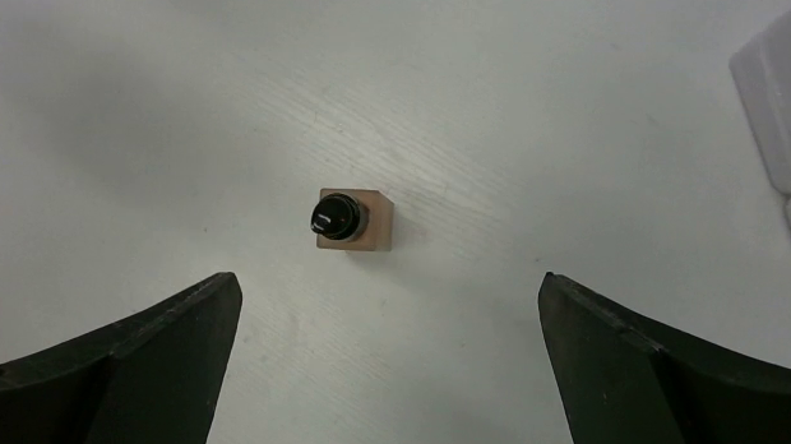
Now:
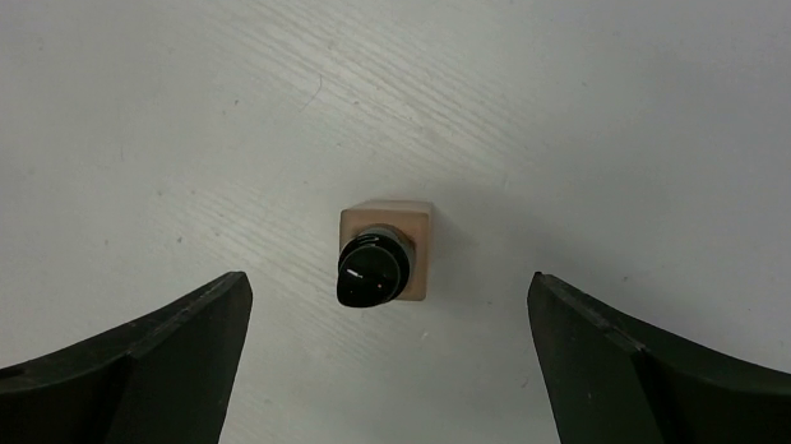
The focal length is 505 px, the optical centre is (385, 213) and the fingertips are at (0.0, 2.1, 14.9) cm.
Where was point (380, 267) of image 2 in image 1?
[340, 213]
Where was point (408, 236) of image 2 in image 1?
[365, 204]
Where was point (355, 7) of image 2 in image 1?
[342, 64]
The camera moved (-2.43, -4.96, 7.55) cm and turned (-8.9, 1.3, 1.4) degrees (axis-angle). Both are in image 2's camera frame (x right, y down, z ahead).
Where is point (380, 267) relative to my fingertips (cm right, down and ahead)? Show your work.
Match in image 1: (340, 213)
Lens distortion: small
With the camera's turn undone = (340, 213) rotated by (8.9, -1.3, -1.4) degrees = (327, 135)
Parallax in y = 135 - 267 = -132 px
Pixels from centre = 135 - 213 = -78 px
Depth = (focal length × move down - pixels from centre × move ahead) / parallax = (505 × (-4.96) - (-78) × 7.55) / (-132) = (-2504.8 - (-588.9)) / (-132) = -1915.9 / (-132) = 14.5 cm
Right of the camera = (x - centre x) × depth / focal length = (380 - 385) × 14.5 / 505 = -0.1 cm
Down from the camera = (y - centre y) × depth / focal length = (267 - 213) × 14.5 / 505 = 1.6 cm
Offset = (right, down, depth) - fingertips = (-0.1, 1.6, 14.5) - (0.0, 2.1, 14.9) = (-0.1, -0.5, -0.4) cm
Between the fingers? yes
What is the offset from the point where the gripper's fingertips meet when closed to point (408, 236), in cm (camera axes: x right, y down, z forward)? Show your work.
Match in image 1: (365, 204)
Lens distortion: small
With the camera's turn undone = (365, 204) rotated by (8.9, -1.3, -1.4) degrees = (352, 125)
Parallax in y = 125 - 236 = -111 px
Pixels from centre = 125 - 213 = -88 px
Depth = (focal length × move down - pixels from centre × move ahead) / parallax = (505 × (-4.96) - (-88) × 7.55) / (-111) = (-2504.8 - (-664.4)) / (-111) = -1840.4 / (-111) = 16.6 cm
Right of the camera = (x - centre x) × depth / focal length = (408 - 385) × 16.6 / 505 = 0.8 cm
Down from the camera = (y - centre y) × depth / focal length = (236 - 213) × 16.6 / 505 = 0.8 cm
Offset = (right, down, depth) - fingertips = (0.8, 0.8, 16.6) - (0.0, 2.1, 14.9) = (0.8, -1.3, 1.7) cm
Between the fingers? no
